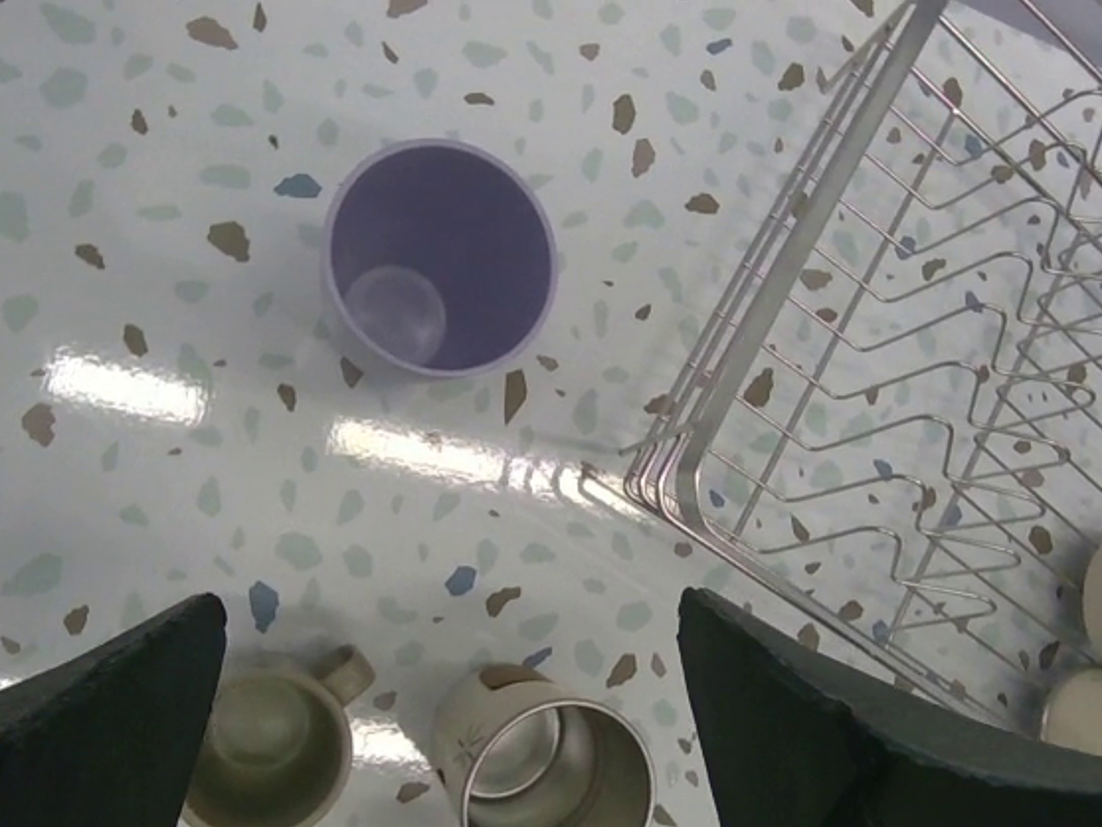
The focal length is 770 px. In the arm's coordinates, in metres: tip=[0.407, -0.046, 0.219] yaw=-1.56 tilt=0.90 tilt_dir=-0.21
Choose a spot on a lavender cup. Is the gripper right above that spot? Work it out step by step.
Lavender cup: at (440, 268)
Spot straight below the gripper: (346, 543)
Gap right in the picture ≈ 0.037 m
Gap up in the picture ≈ 0.122 m
Picture right, in the arm's axes = (cos(yaw), sin(yaw)) = (cos(-1.56), sin(-1.56)) = (0.011, -1.000)
Picture up, in the arm's axes = (-sin(yaw), cos(yaw)) = (1.000, 0.011)
Move = gap right × picture right + gap up × picture up = 0.037 × (0.011, -1.000) + 0.122 × (1.000, 0.011) = (0.122, -0.036) m
Goal = tip + move = (0.407, -0.046) + (0.122, -0.036) = (0.529, -0.082) m
Length of the move = √(0.122² + (-0.036)²) = 0.127 m
Lined up (within 0.02 m)? 0.127 ≥ 0.02, so no
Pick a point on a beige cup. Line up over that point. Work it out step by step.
Beige cup: at (274, 758)
Spot straight below the gripper: (346, 543)
Gap right in the picture ≈ -0.031 m
Gap up in the picture ≈ -0.091 m
Picture right, in the arm's axes = (cos(yaw), sin(yaw)) = (cos(-1.56), sin(-1.56)) = (0.011, -1.000)
Picture up, in the arm's axes = (-sin(yaw), cos(yaw)) = (1.000, 0.011)
Move = gap right × picture right + gap up × picture up = -0.031 × (0.011, -1.000) + (-0.091) × (1.000, 0.011) = (-0.091, 0.030) m
Goal = tip + move = (0.407, -0.046) + (-0.091, 0.030) = (0.316, -0.016) m
Length of the move = √((-0.091)² + 0.030²) = 0.096 m
Lined up before moving (within 0.02 m)? 0.096 ≥ 0.02, so no
